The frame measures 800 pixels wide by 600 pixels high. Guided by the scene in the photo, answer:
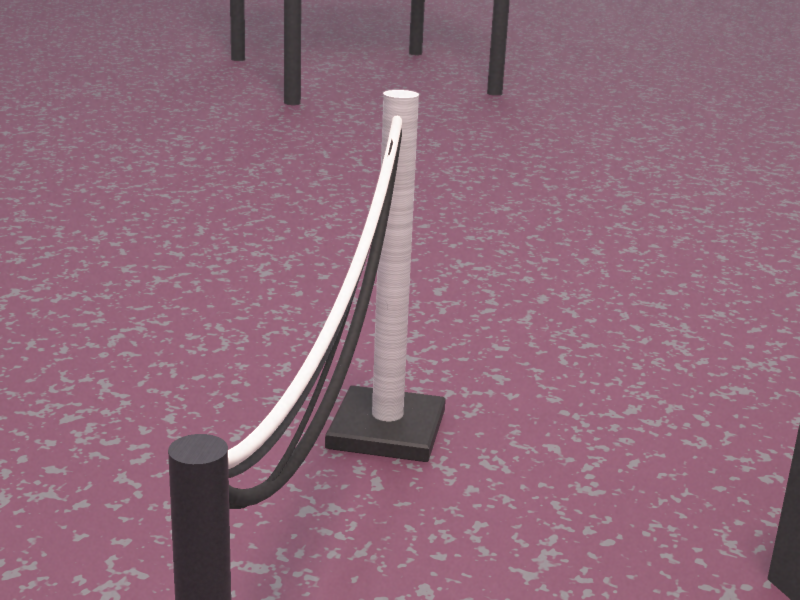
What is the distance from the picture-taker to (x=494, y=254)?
4.100 ft

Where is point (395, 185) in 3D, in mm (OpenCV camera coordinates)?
(-3, -81, 784)

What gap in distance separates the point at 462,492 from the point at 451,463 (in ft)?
0.130

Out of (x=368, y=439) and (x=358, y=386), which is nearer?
(x=368, y=439)

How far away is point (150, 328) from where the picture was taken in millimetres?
1031

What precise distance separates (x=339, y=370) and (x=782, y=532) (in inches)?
11.73

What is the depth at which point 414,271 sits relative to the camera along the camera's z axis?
46.91 inches

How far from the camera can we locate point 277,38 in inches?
95.99

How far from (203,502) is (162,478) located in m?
0.397

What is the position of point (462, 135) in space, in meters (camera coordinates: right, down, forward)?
(0.097, -0.256, 1.731)

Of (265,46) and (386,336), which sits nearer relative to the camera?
(386,336)

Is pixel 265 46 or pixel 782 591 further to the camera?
pixel 265 46

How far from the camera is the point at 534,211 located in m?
1.398

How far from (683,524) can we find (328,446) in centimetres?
26.4

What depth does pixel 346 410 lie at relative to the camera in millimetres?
872

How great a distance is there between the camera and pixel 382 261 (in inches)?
31.91

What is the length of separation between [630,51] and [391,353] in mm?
1815

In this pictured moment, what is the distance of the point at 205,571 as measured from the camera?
43.0cm

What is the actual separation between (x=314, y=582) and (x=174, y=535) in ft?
0.931

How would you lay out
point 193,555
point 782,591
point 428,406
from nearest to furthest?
point 193,555
point 782,591
point 428,406

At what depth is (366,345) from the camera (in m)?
1.017

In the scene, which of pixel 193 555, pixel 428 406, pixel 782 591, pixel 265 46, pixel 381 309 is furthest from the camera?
pixel 265 46

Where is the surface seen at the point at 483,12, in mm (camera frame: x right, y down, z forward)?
(219, -753, 2912)
